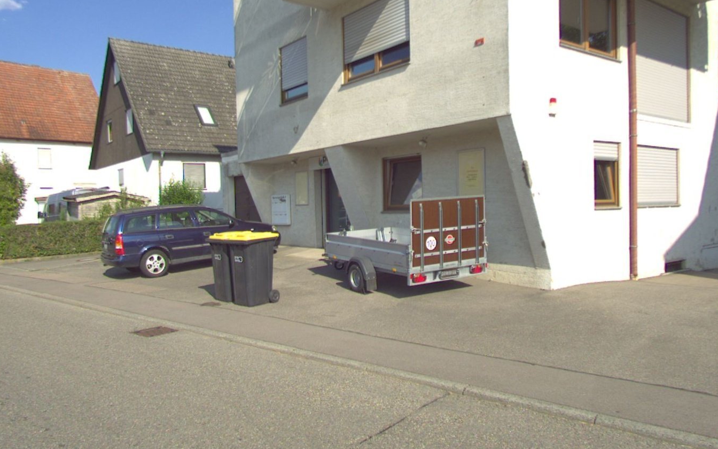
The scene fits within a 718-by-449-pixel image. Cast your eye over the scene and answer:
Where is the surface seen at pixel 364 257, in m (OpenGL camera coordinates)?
(0.08, -0.53, -8.87)

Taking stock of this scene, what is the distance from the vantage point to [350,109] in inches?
425

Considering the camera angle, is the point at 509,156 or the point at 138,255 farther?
the point at 138,255

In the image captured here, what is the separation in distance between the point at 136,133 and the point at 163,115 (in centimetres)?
156

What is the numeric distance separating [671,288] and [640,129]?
2.92m

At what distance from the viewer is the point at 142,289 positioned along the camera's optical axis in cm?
1010

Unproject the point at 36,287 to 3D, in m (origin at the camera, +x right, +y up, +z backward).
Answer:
(-6.85, -1.31, -10.91)

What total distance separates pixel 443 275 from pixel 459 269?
1.04 feet

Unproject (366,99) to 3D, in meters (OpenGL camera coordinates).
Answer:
(0.13, 2.37, -10.42)

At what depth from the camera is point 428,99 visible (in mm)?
9155

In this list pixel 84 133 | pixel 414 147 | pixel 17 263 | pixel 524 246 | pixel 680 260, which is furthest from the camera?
pixel 84 133

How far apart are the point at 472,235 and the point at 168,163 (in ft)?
60.3

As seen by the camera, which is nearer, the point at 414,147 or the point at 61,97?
the point at 414,147

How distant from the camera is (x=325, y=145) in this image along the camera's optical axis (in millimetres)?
11492

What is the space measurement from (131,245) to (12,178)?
13.3 m

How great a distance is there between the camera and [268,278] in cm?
806

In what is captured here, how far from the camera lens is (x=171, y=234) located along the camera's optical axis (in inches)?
456

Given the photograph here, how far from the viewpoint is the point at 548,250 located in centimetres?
856

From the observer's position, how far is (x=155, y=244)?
1130cm

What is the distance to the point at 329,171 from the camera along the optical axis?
1375cm

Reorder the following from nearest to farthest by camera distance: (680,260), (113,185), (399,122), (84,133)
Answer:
(399,122) → (680,260) → (113,185) → (84,133)

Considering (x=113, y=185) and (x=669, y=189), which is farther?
(x=113, y=185)

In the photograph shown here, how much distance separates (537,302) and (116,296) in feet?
23.2
